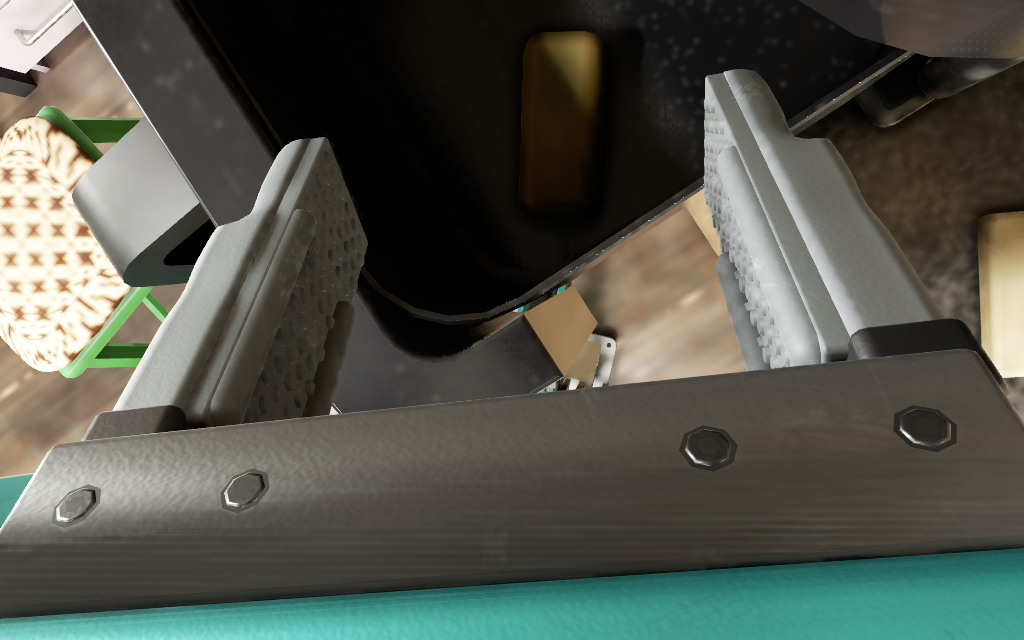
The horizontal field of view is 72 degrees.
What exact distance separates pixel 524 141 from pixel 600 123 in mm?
34

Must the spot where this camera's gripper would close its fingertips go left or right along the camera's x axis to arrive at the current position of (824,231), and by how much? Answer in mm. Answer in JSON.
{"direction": "right", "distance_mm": 40}

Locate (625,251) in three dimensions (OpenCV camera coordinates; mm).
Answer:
(202, -122, 1257)

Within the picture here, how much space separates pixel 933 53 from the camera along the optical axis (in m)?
0.17

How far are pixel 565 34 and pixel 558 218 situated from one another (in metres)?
0.08

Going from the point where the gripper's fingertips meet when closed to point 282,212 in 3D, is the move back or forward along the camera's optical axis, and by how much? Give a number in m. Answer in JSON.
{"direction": "back", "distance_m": 0.025}

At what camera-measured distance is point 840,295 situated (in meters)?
0.09

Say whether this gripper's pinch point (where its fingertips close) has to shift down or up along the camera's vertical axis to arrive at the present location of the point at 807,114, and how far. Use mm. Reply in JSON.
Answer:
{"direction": "up", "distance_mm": 23}

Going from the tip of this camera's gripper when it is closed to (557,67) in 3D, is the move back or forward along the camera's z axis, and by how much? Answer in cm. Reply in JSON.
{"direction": "forward", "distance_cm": 15.1}

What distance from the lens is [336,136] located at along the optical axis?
27.6 cm

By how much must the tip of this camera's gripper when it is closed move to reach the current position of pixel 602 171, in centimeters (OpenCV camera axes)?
(4.0, -3.6, 17.9)

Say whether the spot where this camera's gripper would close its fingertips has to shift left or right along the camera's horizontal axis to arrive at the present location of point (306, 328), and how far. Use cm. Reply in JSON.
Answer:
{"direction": "left", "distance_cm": 3.8}

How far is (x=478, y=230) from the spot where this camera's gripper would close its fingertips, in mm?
194

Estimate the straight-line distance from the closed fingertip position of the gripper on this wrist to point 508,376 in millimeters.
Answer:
76

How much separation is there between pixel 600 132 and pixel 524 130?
0.109 feet

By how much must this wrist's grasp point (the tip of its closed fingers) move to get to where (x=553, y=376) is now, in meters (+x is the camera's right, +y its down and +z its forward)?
(0.010, 0.049, 0.055)

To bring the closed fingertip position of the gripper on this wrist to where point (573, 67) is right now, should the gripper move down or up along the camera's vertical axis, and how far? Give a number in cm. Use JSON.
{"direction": "up", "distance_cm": 7.5}

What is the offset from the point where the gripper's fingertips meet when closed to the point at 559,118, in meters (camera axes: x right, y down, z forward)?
(0.019, -0.054, 0.153)

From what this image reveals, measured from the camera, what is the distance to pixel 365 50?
34.4cm

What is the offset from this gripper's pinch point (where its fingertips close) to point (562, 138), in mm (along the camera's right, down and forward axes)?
(20, -45, 154)
